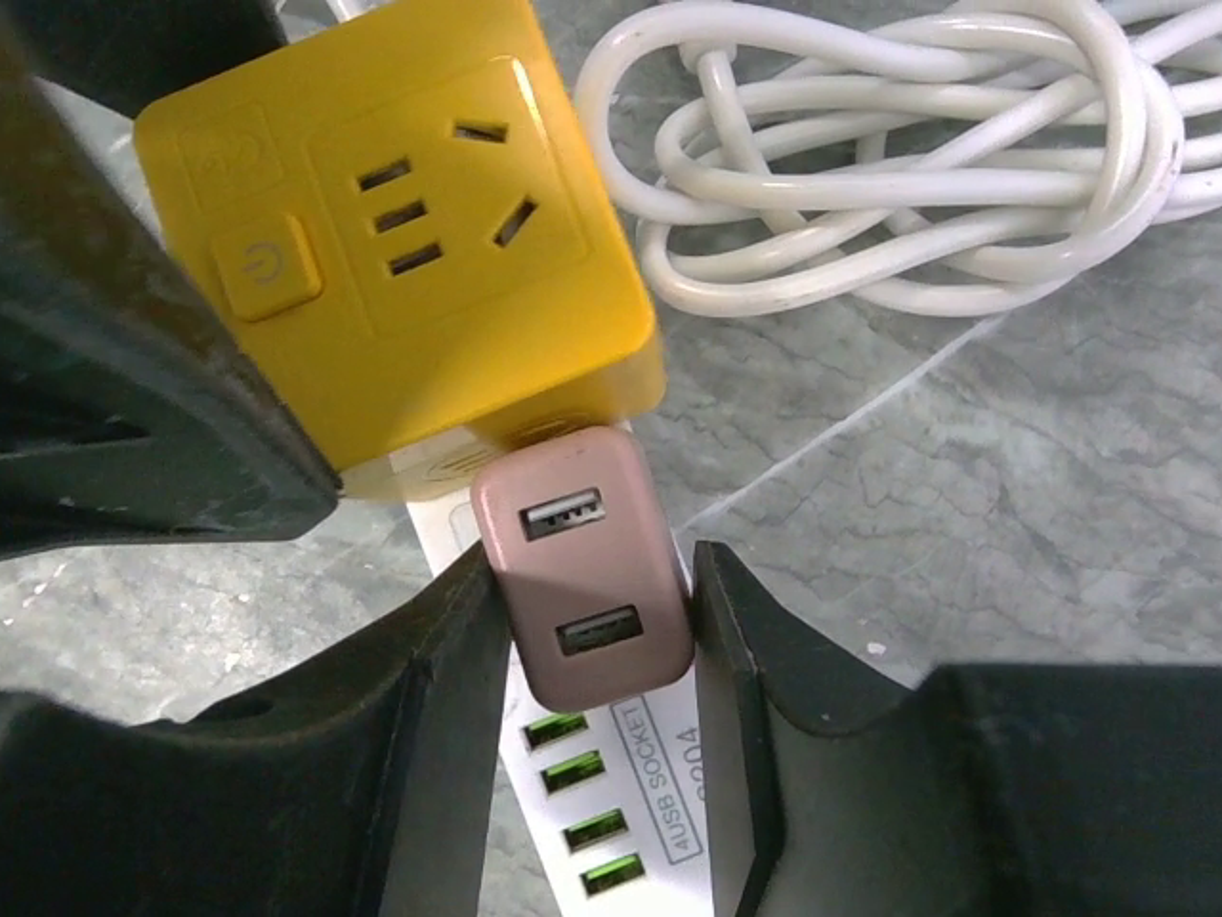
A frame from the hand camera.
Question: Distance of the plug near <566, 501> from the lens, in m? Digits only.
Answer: 0.122

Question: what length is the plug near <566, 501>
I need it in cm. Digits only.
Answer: 3.9

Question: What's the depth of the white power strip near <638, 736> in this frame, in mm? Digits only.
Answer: 170

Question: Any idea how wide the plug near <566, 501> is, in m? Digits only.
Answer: 0.026

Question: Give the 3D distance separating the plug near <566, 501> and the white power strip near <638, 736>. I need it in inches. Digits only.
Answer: 2.8

